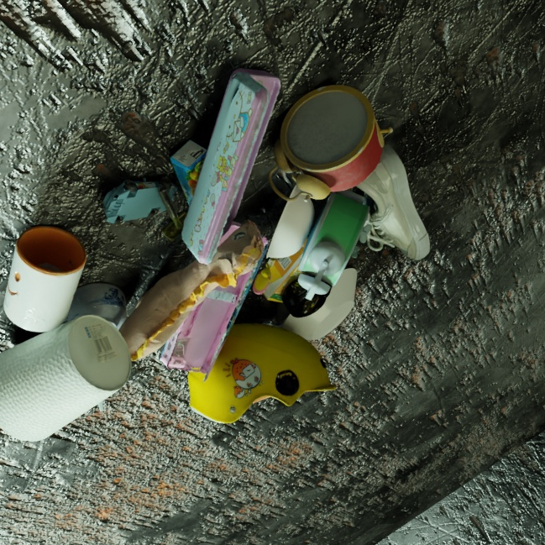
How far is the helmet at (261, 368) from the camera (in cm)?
124.0
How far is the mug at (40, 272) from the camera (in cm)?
93.6
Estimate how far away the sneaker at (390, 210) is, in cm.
117.2
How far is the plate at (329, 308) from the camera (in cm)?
131.1
